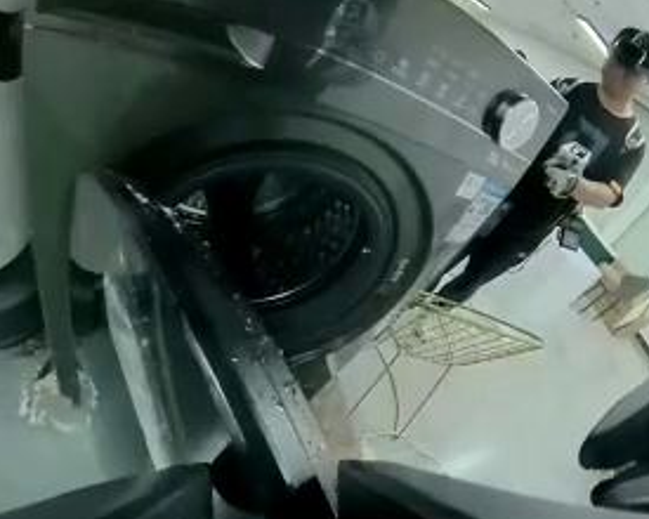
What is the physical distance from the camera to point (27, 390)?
1.825 ft

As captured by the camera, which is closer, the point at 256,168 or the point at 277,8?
the point at 277,8

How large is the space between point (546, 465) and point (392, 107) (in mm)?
2049

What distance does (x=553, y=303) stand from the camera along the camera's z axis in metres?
2.672

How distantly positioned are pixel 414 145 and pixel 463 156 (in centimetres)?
7.4

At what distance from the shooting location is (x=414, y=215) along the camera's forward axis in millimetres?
467

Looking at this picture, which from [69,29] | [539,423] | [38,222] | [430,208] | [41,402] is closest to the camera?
[69,29]

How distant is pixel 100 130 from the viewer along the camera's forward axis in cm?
27.6

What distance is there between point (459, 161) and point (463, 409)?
4.986ft

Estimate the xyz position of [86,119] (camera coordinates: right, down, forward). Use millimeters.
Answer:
(-206, -130, 265)

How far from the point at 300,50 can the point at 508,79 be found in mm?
235

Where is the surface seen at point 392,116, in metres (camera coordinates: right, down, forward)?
(0.070, -0.143, 0.348)

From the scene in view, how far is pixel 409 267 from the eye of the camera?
0.545m

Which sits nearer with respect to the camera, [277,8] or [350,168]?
[277,8]

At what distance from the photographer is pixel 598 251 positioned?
13.190ft

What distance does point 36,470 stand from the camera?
47.9cm

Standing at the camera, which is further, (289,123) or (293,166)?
(293,166)

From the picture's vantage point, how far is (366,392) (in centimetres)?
137.0

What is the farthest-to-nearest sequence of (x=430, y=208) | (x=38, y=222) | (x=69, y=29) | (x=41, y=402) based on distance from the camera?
1. (x=41, y=402)
2. (x=430, y=208)
3. (x=38, y=222)
4. (x=69, y=29)

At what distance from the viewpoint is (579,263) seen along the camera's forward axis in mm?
2404

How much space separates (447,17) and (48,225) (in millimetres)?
450

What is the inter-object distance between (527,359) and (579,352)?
1013 millimetres

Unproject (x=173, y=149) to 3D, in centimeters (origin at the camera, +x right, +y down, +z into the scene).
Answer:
(-13.9, -10.6, 31.1)
